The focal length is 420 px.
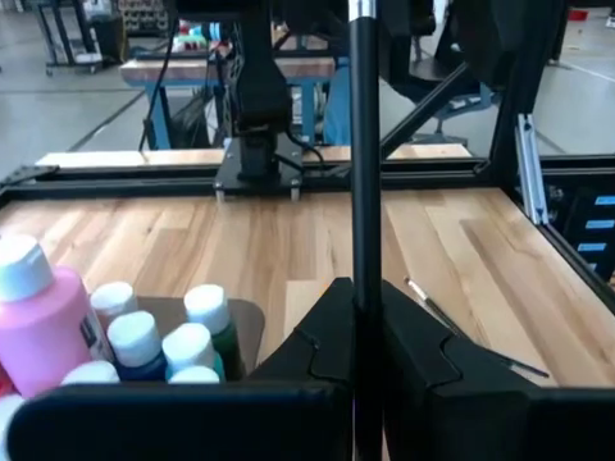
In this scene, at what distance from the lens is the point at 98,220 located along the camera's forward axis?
1.860ft

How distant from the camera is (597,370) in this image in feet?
1.08

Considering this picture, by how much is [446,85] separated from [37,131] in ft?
12.85

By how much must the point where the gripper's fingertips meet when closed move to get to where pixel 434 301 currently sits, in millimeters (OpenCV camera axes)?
(113, 51, 299)

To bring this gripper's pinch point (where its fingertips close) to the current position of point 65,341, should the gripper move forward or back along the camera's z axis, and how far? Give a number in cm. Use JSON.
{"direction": "forward", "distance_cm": 11.2}

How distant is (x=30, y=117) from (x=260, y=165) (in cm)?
422.0

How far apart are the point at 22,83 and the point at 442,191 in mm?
5778

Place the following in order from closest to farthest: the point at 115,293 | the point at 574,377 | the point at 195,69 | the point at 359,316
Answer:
the point at 359,316 → the point at 115,293 → the point at 574,377 → the point at 195,69

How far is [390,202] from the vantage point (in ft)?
1.92

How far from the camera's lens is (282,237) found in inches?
20.40

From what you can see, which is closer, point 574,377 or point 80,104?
point 574,377

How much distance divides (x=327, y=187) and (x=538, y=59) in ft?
1.07

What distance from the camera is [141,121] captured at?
3697mm

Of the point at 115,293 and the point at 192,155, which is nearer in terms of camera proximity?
the point at 115,293

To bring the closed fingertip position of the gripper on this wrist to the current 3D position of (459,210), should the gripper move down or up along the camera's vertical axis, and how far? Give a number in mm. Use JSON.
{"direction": "up", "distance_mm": 47}

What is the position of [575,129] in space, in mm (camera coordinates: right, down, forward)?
(1955, -733, 2924)

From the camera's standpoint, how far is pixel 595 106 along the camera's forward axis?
331.5 cm

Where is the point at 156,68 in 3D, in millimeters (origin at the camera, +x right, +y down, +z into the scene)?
(-539, -582, 1509)

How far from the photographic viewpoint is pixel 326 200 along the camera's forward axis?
1.959 feet

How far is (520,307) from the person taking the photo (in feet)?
1.30

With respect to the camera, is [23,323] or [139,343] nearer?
[23,323]

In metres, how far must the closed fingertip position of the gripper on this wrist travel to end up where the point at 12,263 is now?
0.18

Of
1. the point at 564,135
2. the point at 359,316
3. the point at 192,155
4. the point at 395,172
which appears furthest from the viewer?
the point at 564,135

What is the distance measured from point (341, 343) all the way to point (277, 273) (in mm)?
390

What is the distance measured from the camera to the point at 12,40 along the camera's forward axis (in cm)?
548.6

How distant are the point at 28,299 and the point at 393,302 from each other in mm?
200

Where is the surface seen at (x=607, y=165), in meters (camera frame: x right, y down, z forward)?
(0.483, -0.104, 0.641)
